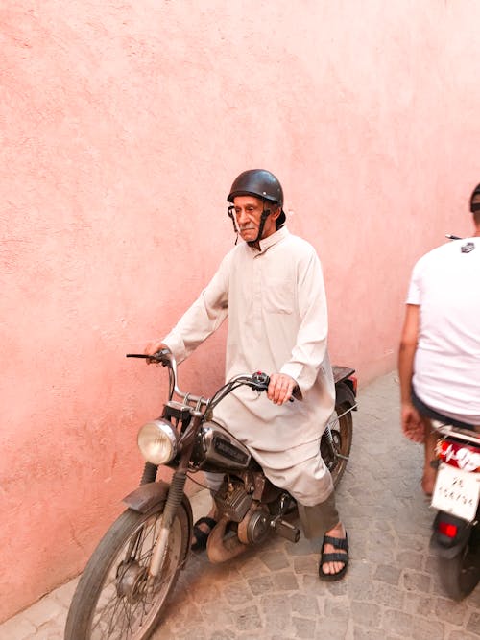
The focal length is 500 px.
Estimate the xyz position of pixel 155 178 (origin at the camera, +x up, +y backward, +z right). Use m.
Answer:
(0.79, -2.82, -0.48)

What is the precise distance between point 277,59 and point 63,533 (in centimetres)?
339

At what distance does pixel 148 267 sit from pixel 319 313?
104 cm

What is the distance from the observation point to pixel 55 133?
2.34 meters

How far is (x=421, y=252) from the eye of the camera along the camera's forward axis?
20.2 ft

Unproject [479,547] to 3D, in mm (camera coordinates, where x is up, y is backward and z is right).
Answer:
(-1108, -2457, 1167)

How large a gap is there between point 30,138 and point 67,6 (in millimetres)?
645

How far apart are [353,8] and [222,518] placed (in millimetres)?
4279

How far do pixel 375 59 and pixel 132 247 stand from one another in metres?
3.46

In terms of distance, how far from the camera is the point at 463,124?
21.5ft

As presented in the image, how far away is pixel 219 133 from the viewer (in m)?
3.21

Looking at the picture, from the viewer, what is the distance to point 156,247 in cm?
289

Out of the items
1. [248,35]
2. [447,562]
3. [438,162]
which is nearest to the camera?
[447,562]

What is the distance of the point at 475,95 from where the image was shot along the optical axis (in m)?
6.73

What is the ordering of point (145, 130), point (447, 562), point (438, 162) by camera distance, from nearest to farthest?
point (447, 562) < point (145, 130) < point (438, 162)

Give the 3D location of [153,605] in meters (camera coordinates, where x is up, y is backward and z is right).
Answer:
(-1.36, -2.39, -0.41)

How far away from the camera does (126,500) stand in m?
2.07

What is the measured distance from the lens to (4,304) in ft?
7.36

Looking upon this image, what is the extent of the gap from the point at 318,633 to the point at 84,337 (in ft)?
5.98

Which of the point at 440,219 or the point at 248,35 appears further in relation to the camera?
the point at 440,219

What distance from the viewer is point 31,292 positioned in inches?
91.7

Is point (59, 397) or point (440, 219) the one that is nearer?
point (59, 397)

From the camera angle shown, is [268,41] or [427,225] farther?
[427,225]
